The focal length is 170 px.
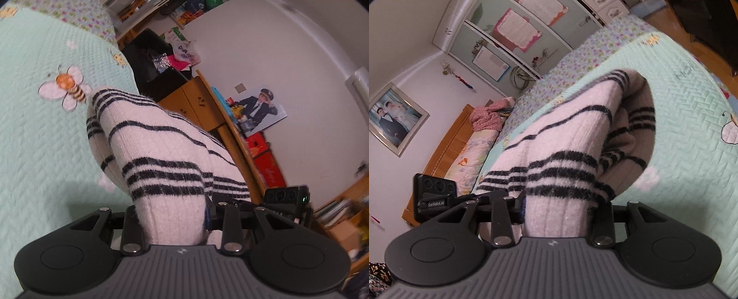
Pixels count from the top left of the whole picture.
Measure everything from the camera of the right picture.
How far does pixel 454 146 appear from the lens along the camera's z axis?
1850mm

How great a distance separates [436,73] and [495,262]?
9.743 ft

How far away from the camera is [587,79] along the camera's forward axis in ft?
2.540

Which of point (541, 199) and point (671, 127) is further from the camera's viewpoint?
point (671, 127)

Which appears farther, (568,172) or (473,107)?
(473,107)

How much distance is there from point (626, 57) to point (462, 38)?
8.719ft

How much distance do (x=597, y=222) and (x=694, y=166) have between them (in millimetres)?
270

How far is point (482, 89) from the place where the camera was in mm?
2609

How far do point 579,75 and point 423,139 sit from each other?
76.67 inches

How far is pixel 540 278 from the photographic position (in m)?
0.039

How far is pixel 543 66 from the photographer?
7.718 feet

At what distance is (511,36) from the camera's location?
2.000 metres

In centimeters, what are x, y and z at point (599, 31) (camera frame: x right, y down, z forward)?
(36.9, -99.2, 114.3)

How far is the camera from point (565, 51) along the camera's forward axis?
2.114 m

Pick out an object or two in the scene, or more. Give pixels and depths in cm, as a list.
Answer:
- wooden headboard (444, 147): 175.4 cm
- bedspread (692, 138): 24.8 cm

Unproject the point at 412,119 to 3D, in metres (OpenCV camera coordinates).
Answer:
(-1.819, -0.398, 1.608)

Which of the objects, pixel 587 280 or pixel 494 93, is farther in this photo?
pixel 494 93

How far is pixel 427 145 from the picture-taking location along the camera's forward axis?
1.689 meters
